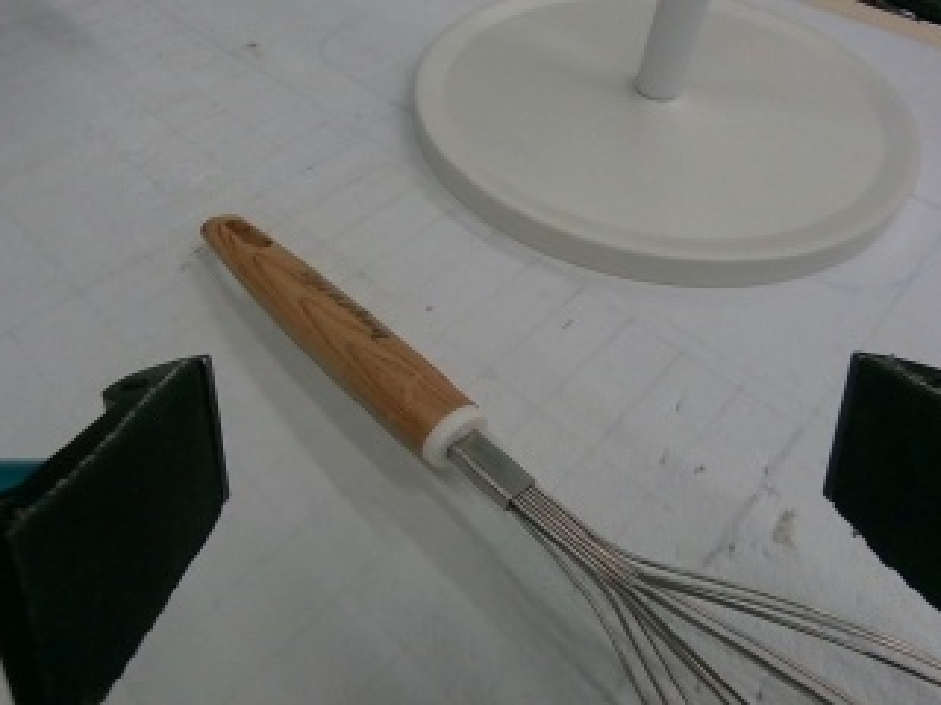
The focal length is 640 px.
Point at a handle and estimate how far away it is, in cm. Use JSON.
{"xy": [383, 374], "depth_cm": 16.3}
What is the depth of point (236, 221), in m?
0.215
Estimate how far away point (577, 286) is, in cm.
21.6
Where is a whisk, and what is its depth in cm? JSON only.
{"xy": [666, 609], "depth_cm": 15.1}
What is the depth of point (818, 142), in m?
0.250
